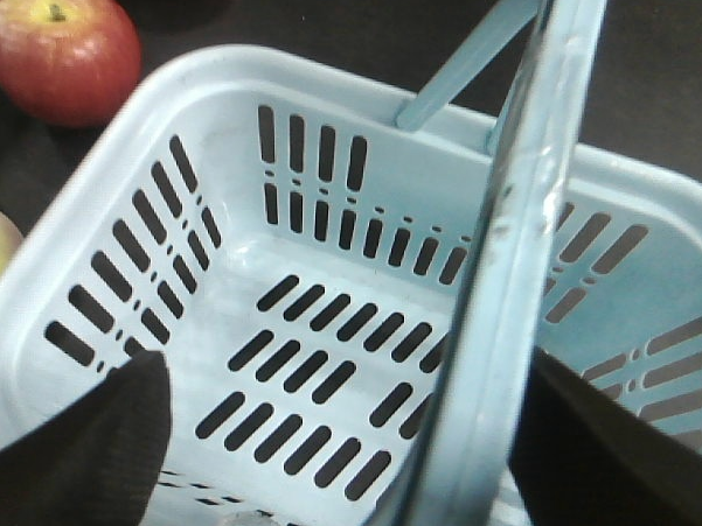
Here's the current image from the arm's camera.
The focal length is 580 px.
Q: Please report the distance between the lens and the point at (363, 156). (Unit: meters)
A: roughly 0.285 m
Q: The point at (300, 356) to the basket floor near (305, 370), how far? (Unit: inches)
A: roughly 0.4 in
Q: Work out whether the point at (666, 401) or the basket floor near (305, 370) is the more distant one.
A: the basket floor near (305, 370)
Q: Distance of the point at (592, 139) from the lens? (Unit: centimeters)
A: roughly 44.6 cm
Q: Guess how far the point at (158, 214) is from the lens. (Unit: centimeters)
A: roughly 27.9 cm
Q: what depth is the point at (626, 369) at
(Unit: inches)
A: roughly 11.4 in
